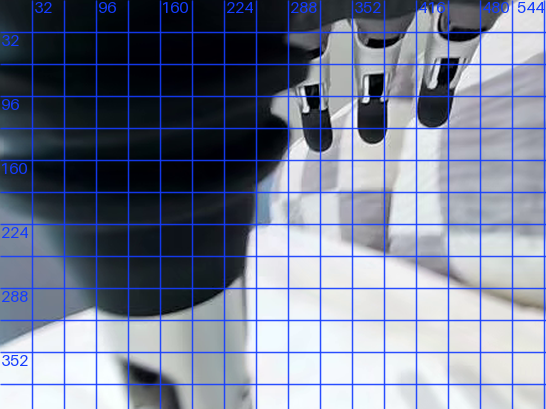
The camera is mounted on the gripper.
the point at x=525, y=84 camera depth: 13 inches.
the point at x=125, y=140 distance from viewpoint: 2 inches.
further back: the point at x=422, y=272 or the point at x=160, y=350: The point at x=422, y=272.
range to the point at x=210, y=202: 2 inches.
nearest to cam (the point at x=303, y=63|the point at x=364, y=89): The point at x=303, y=63.
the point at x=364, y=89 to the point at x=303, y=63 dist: 5 inches.
